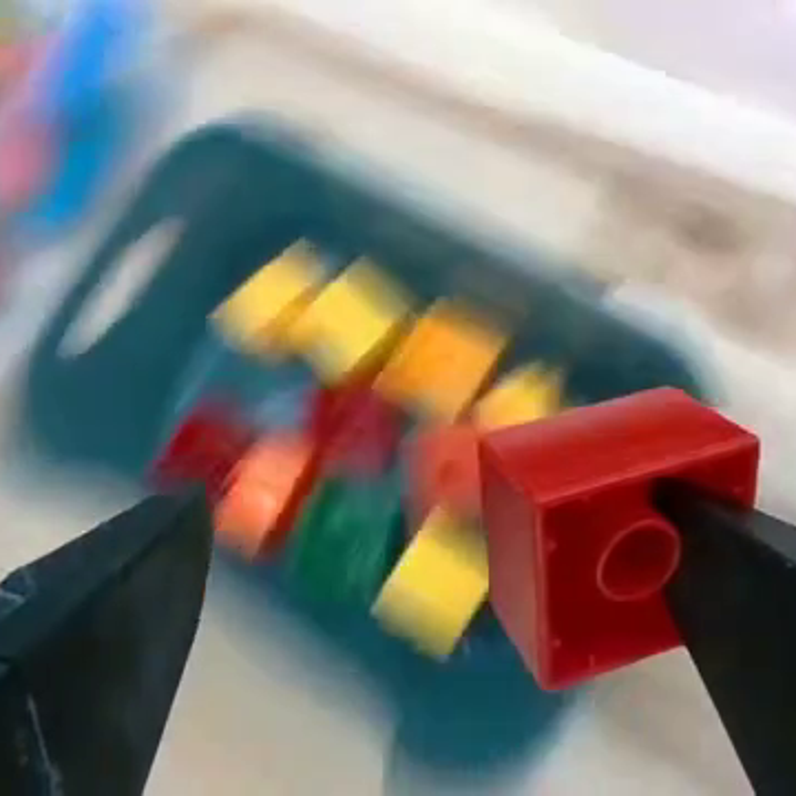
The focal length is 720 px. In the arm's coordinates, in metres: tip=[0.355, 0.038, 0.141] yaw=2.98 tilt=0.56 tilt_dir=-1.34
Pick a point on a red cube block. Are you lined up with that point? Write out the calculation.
Red cube block: at (615, 551)
Where the gripper would land: (509, 508)
Gap right in the picture ≈ 0.024 m
Gap up in the picture ≈ -0.004 m
Picture right, in the arm's axes = (cos(yaw), sin(yaw)) = (cos(2.98), sin(2.98)) = (-0.987, 0.161)
Picture up, in the arm's axes = (-sin(yaw), cos(yaw)) = (-0.161, -0.987)
Move = gap right × picture right + gap up × picture up = 0.024 × (-0.987, 0.161) + (-0.004) × (-0.161, -0.987) = (-0.023, 0.008) m
Goal = tip + move = (0.355, 0.038) + (-0.023, 0.008) = (0.332, 0.046) m
Distance to move = √((-0.023)² + 0.008²) = 0.024 m
Lined up (within 0.02 m)? 0.024 ≥ 0.02, so no
